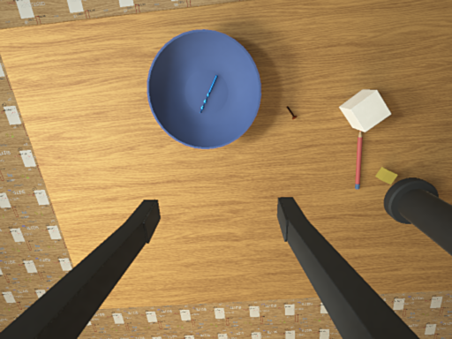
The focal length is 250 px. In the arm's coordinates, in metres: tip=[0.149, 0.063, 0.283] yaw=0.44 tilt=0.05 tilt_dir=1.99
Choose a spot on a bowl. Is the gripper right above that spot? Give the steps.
Bowl: at (192, 83)
Where the gripper would land: (227, 124)
Gap right in the picture: about -0.058 m
Gap up in the picture: about 0.068 m
Picture right, in the arm's axes = (cos(yaw), sin(yaw)) = (cos(0.44), sin(0.44)) = (0.905, 0.426)
Picture up, in the arm's axes = (-sin(yaw), cos(yaw)) = (-0.426, 0.905)
Move = gap right * picture right + gap up * picture up = -0.058 * (0.905, 0.426) + 0.068 * (-0.426, 0.905) = (-0.081, 0.037) m
New position = tip + move = (0.149, 0.063) + (-0.081, 0.037) = (0.068, 0.100) m
Length of the move = sqrt((-0.081)^2 + 0.037^2) = 0.089 m
Lined up (within 0.02 m)? 0.089 >= 0.02, so no
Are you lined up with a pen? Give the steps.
Pen: at (358, 161)
Where the gripper would land: (227, 124)
Gap right in the picture: about 0.235 m
Gap up in the picture: about -0.074 m
Picture right, in the arm's axes = (cos(yaw), sin(yaw)) = (cos(0.44), sin(0.44)) = (0.905, 0.426)
Picture up, in the arm's axes = (-sin(yaw), cos(yaw)) = (-0.426, 0.905)
Move = gap right * picture right + gap up * picture up = 0.235 * (0.905, 0.426) + (-0.074) * (-0.426, 0.905) = (0.244, 0.033) m
New position = tip + move = (0.149, 0.063) + (0.244, 0.033) = (0.393, 0.096) m
Length of the move = sqrt(0.244^2 + 0.033^2) = 0.246 m
Lined up (within 0.02 m)? 0.246 >= 0.02, so no
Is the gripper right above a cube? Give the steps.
Cube: at (365, 109)
Where the gripper would land: (227, 124)
Gap right in the picture: about 0.214 m
Gap up in the picture: about 0.021 m
Picture right, in the arm's axes = (cos(yaw), sin(yaw)) = (cos(0.44), sin(0.44)) = (0.905, 0.426)
Picture up, in the arm's axes = (-sin(yaw), cos(yaw)) = (-0.426, 0.905)
Move = gap right * picture right + gap up * picture up = 0.214 * (0.905, 0.426) + 0.021 * (-0.426, 0.905) = (0.185, 0.110) m
New position = tip + move = (0.149, 0.063) + (0.185, 0.110) = (0.334, 0.173) m
Length of the move = sqrt(0.185^2 + 0.110^2) = 0.215 m
Lined up (within 0.02 m)? 0.215 >= 0.02, so no
